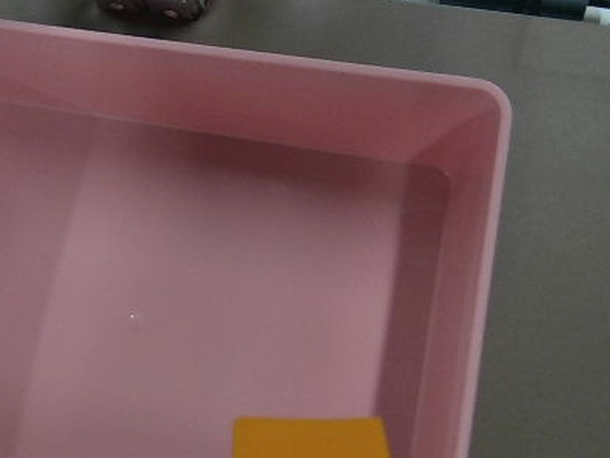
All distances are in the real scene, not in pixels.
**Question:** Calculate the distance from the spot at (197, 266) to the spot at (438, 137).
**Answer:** A straight line from the spot at (197, 266) to the spot at (438, 137) would be 14.3 centimetres long.

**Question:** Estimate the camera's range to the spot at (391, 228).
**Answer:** The spot at (391, 228) lies at roughly 37.7 centimetres from the camera.

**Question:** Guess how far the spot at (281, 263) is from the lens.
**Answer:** The depth of the spot at (281, 263) is 37.8 centimetres.

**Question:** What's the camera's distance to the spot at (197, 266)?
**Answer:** The spot at (197, 266) is at a depth of 38.2 centimetres.

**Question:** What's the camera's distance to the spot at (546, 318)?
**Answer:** From the viewpoint of this photo, the spot at (546, 318) is 36.3 centimetres away.

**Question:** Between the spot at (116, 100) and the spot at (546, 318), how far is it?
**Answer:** The spot at (546, 318) and the spot at (116, 100) are 24.8 centimetres apart.

